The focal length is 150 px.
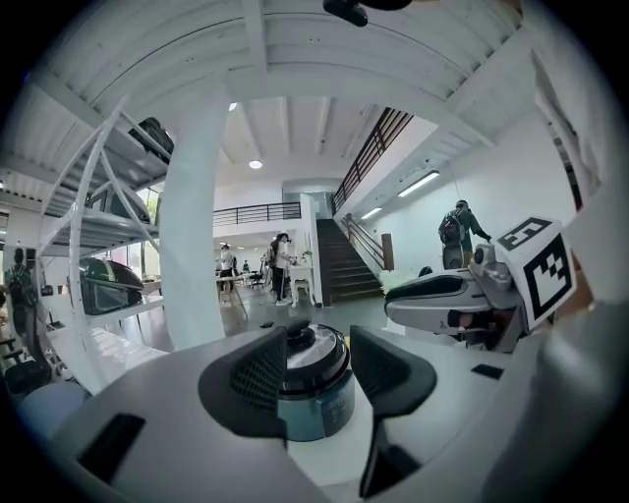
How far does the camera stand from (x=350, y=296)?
2924 mm

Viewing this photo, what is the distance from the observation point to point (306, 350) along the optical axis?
0.935 ft

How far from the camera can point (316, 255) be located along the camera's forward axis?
2.701 m

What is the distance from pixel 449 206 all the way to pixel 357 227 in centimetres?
257.0

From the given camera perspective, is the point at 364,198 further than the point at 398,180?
Yes

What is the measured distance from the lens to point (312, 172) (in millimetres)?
6629

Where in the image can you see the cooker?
(316, 404)

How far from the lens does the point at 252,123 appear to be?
13.684 feet

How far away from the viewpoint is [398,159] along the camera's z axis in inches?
82.55

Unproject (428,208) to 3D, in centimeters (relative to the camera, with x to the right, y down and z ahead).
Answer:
(262.9, -106.0, 298.1)

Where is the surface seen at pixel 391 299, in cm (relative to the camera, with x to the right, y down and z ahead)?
(9.4, 5.8, 17.3)

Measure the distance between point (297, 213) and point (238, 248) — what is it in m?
3.067

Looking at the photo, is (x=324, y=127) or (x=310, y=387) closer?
(x=310, y=387)

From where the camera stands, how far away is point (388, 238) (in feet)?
9.410

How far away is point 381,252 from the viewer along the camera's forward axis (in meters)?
3.339

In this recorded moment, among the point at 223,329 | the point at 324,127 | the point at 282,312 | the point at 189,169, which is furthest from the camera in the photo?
the point at 324,127

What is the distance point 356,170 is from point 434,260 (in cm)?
333.3

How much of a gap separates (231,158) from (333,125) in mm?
4787
